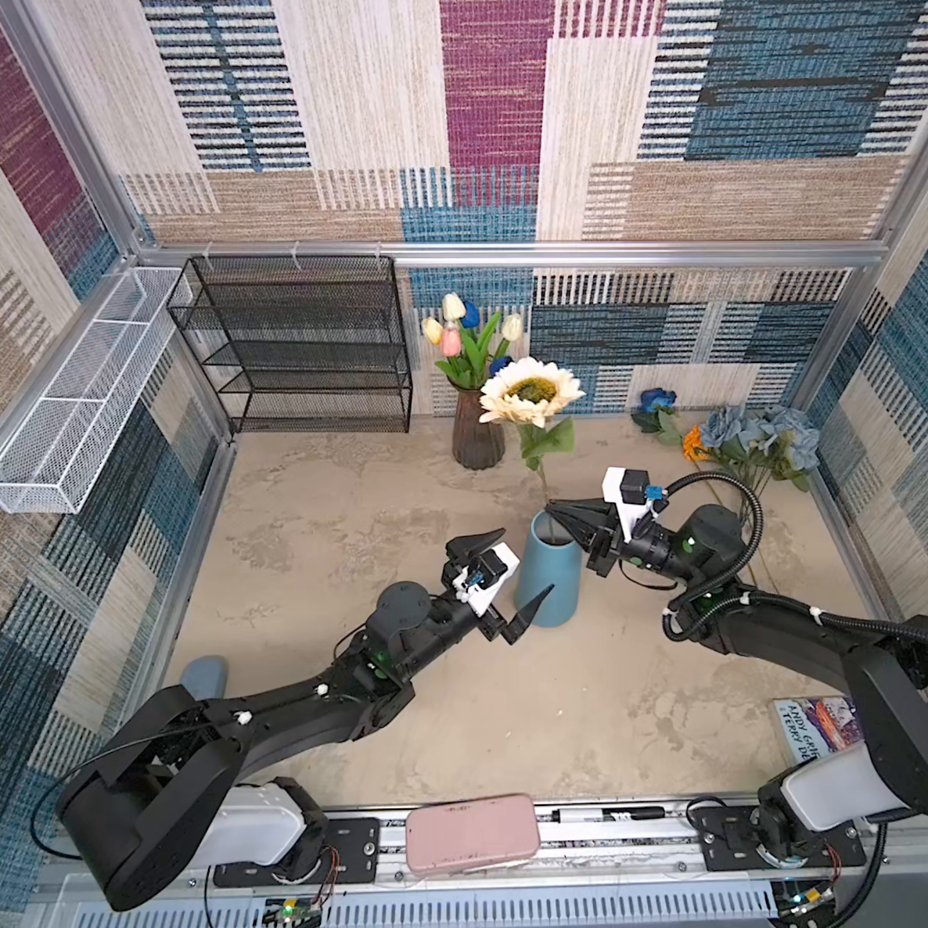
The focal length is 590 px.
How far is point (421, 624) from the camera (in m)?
0.61
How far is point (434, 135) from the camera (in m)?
0.84
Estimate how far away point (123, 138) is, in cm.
83.5
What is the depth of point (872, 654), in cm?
47.4
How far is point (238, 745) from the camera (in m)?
0.46
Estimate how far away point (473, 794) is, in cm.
79.2
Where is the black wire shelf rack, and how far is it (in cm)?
(293, 343), 112.9 cm
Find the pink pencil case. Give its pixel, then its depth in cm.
(471, 833), 75.3 cm
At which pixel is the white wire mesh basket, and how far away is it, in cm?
(128, 330), 89.3 cm
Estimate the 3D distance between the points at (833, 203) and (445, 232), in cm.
62.1
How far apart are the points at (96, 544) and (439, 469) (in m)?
0.57
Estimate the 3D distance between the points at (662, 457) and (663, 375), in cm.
17.5
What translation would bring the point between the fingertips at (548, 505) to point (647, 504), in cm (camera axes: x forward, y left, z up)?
-9.0, -10.4, 0.5
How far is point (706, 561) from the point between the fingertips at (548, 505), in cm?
20.4
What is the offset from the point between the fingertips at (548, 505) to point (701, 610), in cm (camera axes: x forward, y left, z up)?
-8.6, -16.6, -11.6
